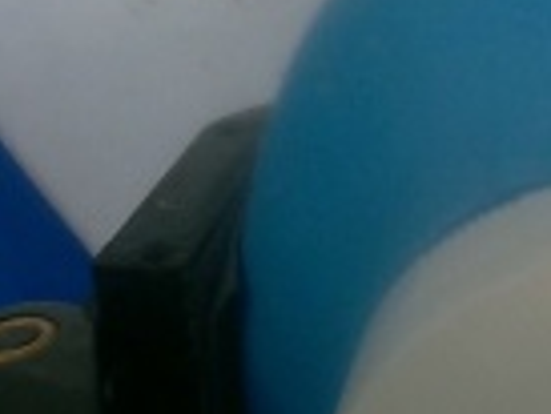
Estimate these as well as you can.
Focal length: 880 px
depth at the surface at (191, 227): 8.3 cm
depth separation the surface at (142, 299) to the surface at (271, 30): 14.7 cm
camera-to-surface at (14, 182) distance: 23.8 cm
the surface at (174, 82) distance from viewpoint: 23.3 cm
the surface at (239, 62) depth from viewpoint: 22.8 cm
